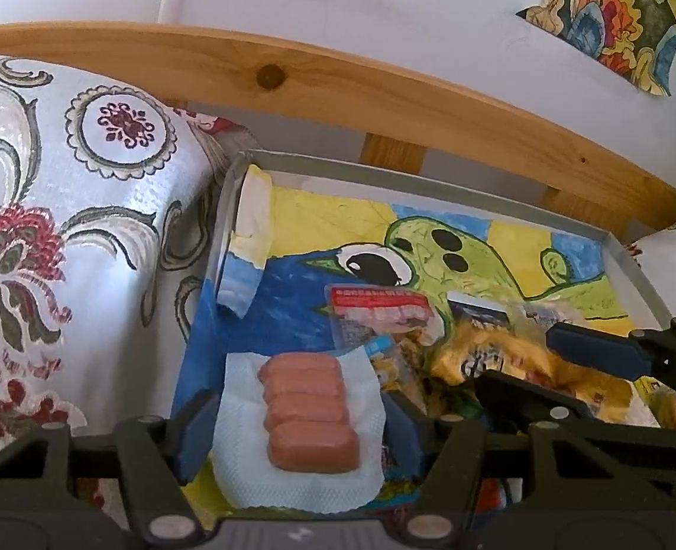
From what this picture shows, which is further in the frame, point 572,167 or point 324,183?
point 572,167

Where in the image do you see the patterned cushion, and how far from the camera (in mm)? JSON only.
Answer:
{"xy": [3, 249], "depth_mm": 137}

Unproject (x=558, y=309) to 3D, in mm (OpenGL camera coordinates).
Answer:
(147, -21, -264)

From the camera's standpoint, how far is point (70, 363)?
0.465 feet

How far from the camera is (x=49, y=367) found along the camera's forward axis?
0.440ft

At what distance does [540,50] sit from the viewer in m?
0.364

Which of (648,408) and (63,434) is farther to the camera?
(648,408)

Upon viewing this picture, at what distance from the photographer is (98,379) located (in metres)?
0.149

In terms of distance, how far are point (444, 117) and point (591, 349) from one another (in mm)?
217

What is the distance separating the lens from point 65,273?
0.500ft

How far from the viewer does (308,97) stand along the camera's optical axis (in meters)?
0.301

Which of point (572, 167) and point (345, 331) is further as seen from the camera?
point (572, 167)

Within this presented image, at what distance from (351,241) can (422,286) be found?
0.057 m

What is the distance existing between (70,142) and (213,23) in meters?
0.206

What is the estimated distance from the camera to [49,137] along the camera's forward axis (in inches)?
6.55

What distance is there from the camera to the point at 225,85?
0.936 ft

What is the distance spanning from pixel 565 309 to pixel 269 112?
0.248m

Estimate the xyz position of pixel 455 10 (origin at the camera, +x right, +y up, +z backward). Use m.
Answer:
(0.111, 0.240, -0.337)
